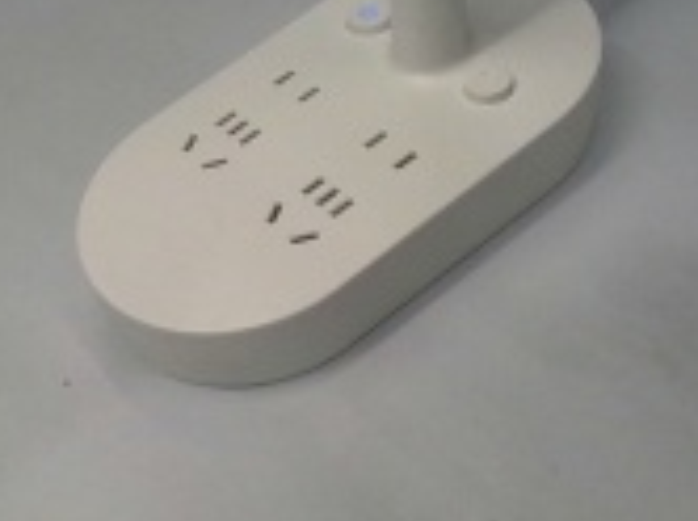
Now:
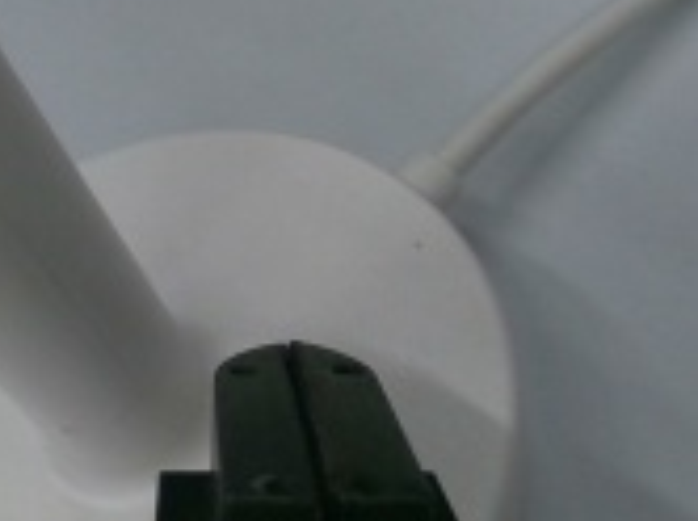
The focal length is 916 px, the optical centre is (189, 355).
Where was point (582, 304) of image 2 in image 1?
[633, 58]
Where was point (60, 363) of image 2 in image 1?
out of view
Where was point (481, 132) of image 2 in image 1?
out of view
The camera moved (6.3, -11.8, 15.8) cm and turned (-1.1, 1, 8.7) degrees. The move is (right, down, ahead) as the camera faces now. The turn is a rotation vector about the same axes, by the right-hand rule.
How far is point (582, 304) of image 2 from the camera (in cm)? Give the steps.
Match in image 1: (633, 58)
Lens distortion: small
Without the rotation = (633, 58) rotated by (1.1, -1, -8.7) degrees = (565, -22)
Shift in y = -22 - 304 = -326 px
Pixels from centre = -22 - 355 = -377 px
Depth = (focal length * move down - pixels from centre * move ahead) / shift = (916 * (-11.8) - (-377) * 15.8) / (-326) = (-10808.8 - (-5956.6)) / (-326) = -4852.2 / (-326) = 14.9 cm
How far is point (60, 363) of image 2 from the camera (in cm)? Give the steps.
Match in image 1: out of view, so can't triangulate
Depth: about 10.0 cm
